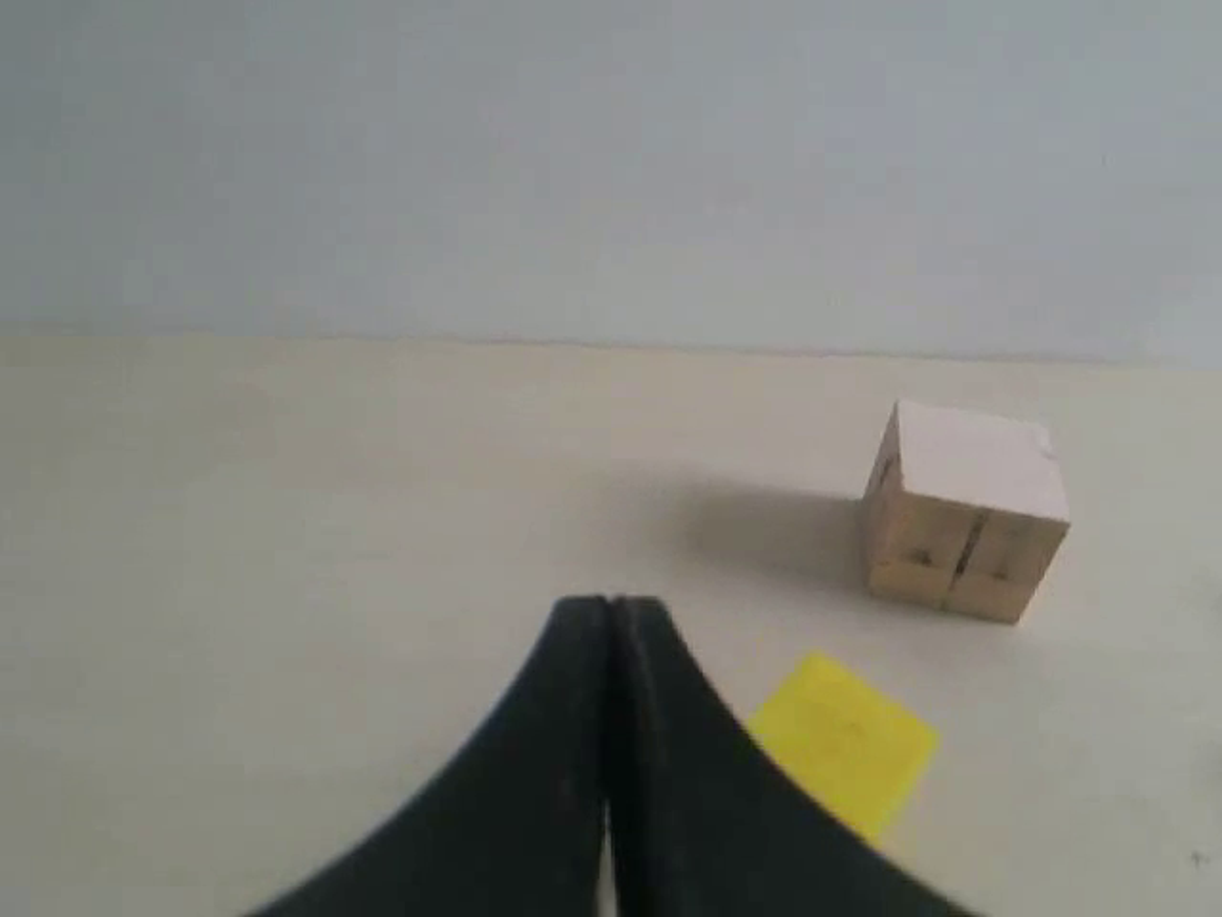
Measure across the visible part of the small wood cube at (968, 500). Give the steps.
Real size ≈ 10.5 cm
Opposite edges: (947, 608), (985, 415)
Apparent size = √((985 − 947)² + (608 − 415)²) = 197 px
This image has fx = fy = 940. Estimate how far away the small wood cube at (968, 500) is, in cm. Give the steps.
Distance = focal length × real size / apparent size = 940 × 10.5 / 197 = 50.1 cm
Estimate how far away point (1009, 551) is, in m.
0.47
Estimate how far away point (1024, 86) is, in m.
0.58
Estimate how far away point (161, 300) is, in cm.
63.9
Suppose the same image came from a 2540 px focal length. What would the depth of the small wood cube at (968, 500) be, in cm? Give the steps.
Distance = focal length × real size / apparent size = 2540 × 10.5 / 197 = 135.4 cm
